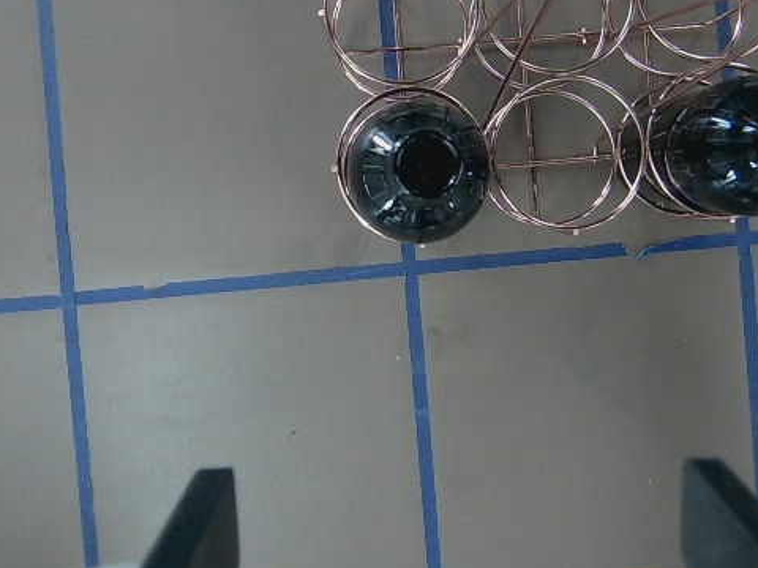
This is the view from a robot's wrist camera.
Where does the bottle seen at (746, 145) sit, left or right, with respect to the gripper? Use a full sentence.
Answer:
Relative to my fingers, the bottle seen at (746, 145) is on my right.
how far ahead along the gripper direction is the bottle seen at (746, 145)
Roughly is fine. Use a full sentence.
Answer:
The forward distance from the fingertips along the gripper's pointing direction to the bottle seen at (746, 145) is 191 mm.
